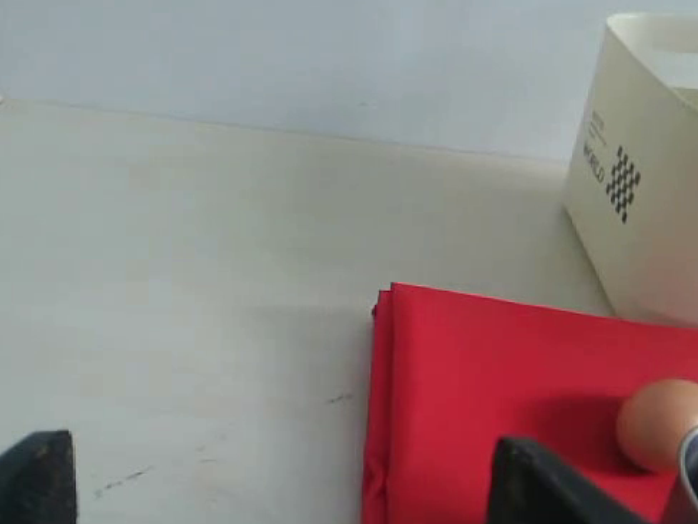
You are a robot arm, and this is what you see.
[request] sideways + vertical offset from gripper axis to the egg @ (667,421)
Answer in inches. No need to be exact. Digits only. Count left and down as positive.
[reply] [-7, 4]
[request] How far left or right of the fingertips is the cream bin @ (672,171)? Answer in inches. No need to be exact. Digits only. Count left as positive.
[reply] -8
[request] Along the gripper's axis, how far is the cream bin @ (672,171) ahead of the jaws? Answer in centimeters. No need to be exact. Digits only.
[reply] 29
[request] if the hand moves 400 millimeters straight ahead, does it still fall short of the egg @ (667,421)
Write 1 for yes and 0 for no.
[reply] 0
